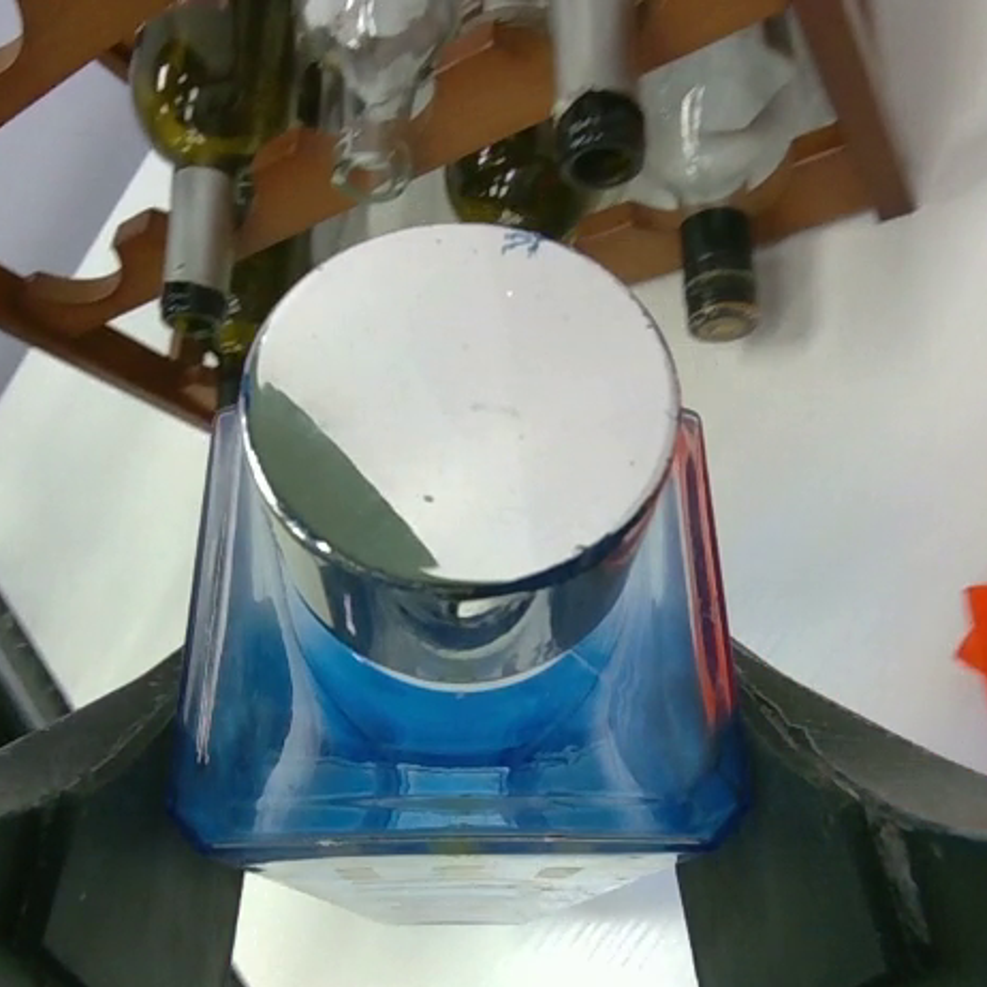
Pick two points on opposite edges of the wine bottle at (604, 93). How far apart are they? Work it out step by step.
Actual span ~ 2.4 cm
Opposite edges: (555, 96), (634, 92)
Span in pixels = sqrt((634 - 555)**2 + (96 - 92)**2) = 79 px
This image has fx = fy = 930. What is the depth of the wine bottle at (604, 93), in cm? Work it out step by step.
Depth = focal length * actual span / span in pixels = 930 * 2.4 / 79 = 28.3 cm
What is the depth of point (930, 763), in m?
0.084
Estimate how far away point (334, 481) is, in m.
0.076
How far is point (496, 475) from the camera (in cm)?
7.5
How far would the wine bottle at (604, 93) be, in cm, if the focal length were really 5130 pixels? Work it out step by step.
Depth = focal length * actual span / span in pixels = 5130 * 2.4 / 79 = 155.8 cm
